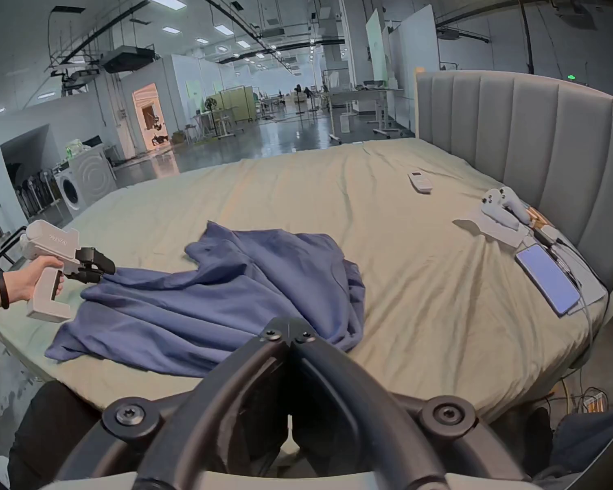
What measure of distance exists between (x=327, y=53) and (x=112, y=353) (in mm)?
7676

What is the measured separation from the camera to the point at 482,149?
588 mm

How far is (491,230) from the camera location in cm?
40.2

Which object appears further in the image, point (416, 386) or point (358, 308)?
point (358, 308)

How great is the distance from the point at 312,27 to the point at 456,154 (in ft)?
24.531

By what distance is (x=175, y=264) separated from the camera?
458mm

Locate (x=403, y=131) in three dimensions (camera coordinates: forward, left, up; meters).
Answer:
(3.197, -1.596, 1.768)

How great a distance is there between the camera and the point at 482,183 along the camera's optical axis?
569 mm

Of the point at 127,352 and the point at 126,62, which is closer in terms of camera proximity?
the point at 127,352

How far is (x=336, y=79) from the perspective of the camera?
5.538m

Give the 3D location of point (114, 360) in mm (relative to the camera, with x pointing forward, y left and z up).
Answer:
(260, 305, -200)

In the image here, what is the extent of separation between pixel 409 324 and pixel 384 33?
4.361 metres

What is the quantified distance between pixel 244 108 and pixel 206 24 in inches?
128.39

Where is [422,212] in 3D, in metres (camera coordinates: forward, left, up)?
(0.504, -0.276, 0.072)

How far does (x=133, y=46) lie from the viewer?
136.46 inches

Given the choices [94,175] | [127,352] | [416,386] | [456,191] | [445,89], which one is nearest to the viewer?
[416,386]

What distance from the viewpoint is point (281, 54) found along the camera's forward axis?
17.349 ft

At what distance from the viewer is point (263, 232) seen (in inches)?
19.57

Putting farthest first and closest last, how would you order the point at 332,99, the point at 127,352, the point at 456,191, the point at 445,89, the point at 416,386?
1. the point at 332,99
2. the point at 445,89
3. the point at 456,191
4. the point at 127,352
5. the point at 416,386

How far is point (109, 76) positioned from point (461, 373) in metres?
9.057

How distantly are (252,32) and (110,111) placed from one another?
509.6 cm

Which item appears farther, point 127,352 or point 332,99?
point 332,99

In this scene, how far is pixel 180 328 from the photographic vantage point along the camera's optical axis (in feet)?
1.015
